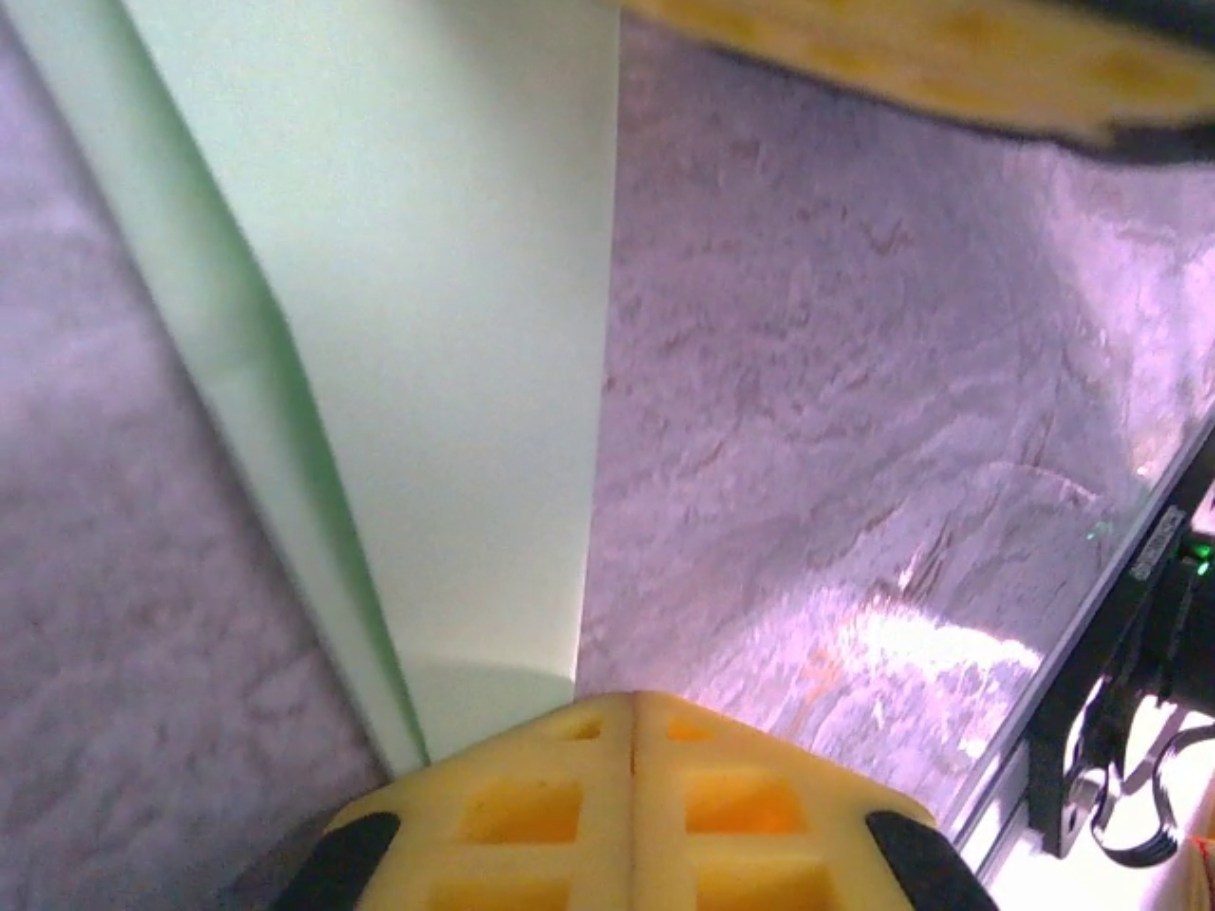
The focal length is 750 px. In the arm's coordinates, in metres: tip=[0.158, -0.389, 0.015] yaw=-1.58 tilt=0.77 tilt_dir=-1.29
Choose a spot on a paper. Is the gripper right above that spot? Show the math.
Paper: pixel (200, 274)
Where the gripper would land: (613, 727)
Gap right in the picture ≈ -0.042 m
Gap up in the picture ≈ 0.057 m
Picture right, in the arm's axes = (cos(yaw), sin(yaw)) = (cos(-1.58), sin(-1.58)) = (-0.009, -1.000)
Picture up, in the arm's axes = (-sin(yaw), cos(yaw)) = (1.000, -0.009)
Move = gap right · picture right + gap up · picture up = -0.042 · (-0.009, -1.000) + 0.057 · (1.000, -0.009) = (0.057, 0.041) m
Target = tip + move = (0.158, -0.389) + (0.057, 0.041) = (0.215, -0.348) m
Length of the move = √(0.057² + 0.041²) = 0.070 m
Lined up (within 0.02 m)? 0.070 ≥ 0.02, so no
